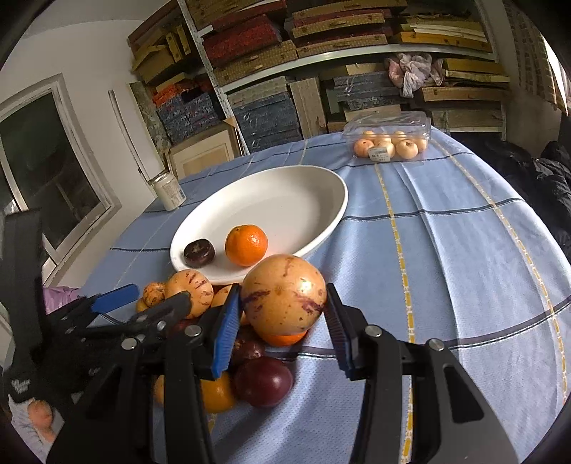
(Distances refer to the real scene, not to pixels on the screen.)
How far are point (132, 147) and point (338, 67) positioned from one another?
1.49 m

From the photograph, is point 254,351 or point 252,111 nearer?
point 254,351

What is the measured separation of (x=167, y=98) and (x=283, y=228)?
1712 mm

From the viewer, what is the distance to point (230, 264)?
26.2 centimetres

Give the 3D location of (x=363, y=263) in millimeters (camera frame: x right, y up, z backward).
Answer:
(81, -29, -210)

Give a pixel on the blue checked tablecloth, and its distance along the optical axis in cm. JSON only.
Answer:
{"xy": [446, 250], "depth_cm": 17.9}

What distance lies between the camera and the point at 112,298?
0.17 metres

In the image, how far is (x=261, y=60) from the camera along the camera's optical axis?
981mm

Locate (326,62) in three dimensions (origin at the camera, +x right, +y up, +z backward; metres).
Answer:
(0.272, 1.070, -1.026)

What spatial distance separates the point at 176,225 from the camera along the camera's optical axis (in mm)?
438

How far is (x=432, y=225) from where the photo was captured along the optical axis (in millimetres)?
210

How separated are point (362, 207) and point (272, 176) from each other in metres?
0.18

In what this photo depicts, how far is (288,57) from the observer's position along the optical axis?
37.38 inches

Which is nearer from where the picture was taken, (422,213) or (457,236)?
(457,236)

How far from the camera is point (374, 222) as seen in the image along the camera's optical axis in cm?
25.0

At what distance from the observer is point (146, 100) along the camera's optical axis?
1.25 metres

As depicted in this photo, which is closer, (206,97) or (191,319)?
(191,319)

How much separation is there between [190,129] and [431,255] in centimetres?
173.5
